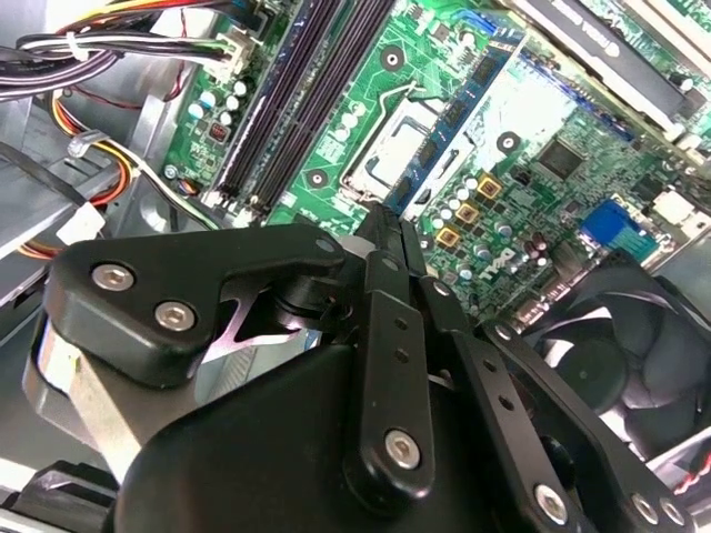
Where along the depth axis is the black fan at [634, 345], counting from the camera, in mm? about 179 mm
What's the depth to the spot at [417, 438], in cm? about 6.8 cm
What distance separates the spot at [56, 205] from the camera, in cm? about 18.9 cm
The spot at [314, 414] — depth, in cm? about 7.2 cm
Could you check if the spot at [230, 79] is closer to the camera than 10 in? yes
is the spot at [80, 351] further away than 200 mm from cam no
